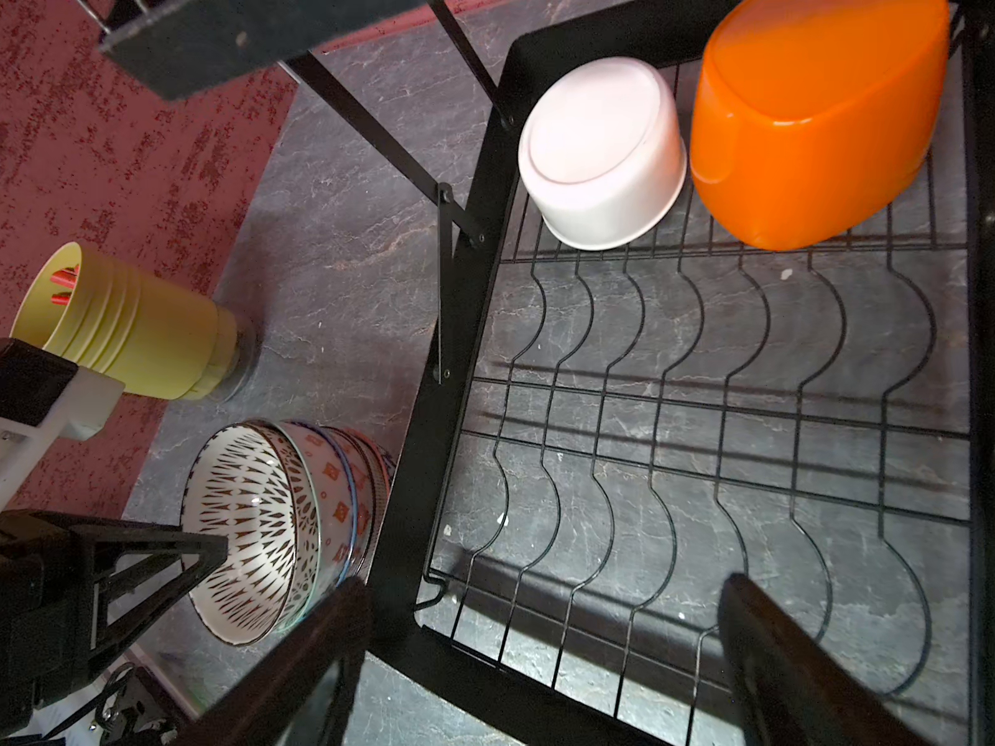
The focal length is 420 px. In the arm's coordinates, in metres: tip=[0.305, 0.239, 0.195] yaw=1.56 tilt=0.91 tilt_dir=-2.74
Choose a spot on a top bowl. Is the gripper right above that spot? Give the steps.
Top bowl: pixel (251, 516)
Going straight down, the gripper lands at: (674, 553)
Error right in the picture ≈ -0.260 m
Error up in the picture ≈ 0.021 m
Picture right, in the arm's axes = (cos(yaw), sin(yaw)) = (cos(1.56), sin(1.56)) = (0.011, 1.000)
Picture up, in the arm's axes = (-sin(yaw), cos(yaw)) = (-1.000, 0.011)
Move = error right × picture right + error up × picture up = -0.260 × (0.011, 1.000) + 0.021 × (-1.000, 0.011) = (-0.024, -0.260) m
Goal = tip + move = (0.305, 0.239) + (-0.024, -0.260) = (0.281, -0.021) m
Distance to move = √((-0.024)² + (-0.260)²) = 0.261 m
Lined up (within 0.02 m)? 0.261 ≥ 0.02, so no
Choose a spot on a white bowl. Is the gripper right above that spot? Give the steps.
White bowl: pixel (599, 154)
Going straight down, the gripper lands at: (674, 553)
Error right in the picture ≈ -0.005 m
Error up in the picture ≈ 0.210 m
Picture right, in the arm's axes = (cos(yaw), sin(yaw)) = (cos(1.56), sin(1.56)) = (0.011, 1.000)
Picture up, in the arm's axes = (-sin(yaw), cos(yaw)) = (-1.000, 0.011)
Move = error right × picture right + error up × picture up = -0.005 × (0.011, 1.000) + 0.210 × (-1.000, 0.011) = (-0.210, -0.003) m
Goal = tip + move = (0.305, 0.239) + (-0.210, -0.003) = (0.095, 0.236) m
Distance to move = √((-0.210)² + (-0.003)²) = 0.210 m
Lined up (within 0.02 m)? 0.210 ≥ 0.02, so no
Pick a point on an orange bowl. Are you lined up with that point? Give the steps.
Orange bowl: pixel (814, 123)
Going straight down, the gripper lands at: (674, 553)
Error right in the picture ≈ 0.093 m
Error up in the picture ≈ 0.165 m
Picture right, in the arm's axes = (cos(yaw), sin(yaw)) = (cos(1.56), sin(1.56)) = (0.011, 1.000)
Picture up, in the arm's axes = (-sin(yaw), cos(yaw)) = (-1.000, 0.011)
Move = error right × picture right + error up × picture up = 0.093 × (0.011, 1.000) + 0.165 × (-1.000, 0.011) = (-0.164, 0.095) m
Goal = tip + move = (0.305, 0.239) + (-0.164, 0.095) = (0.141, 0.334) m
Distance to move = √((-0.164)² + 0.095²) = 0.190 m
Lined up (within 0.02 m)? 0.190 ≥ 0.02, so no
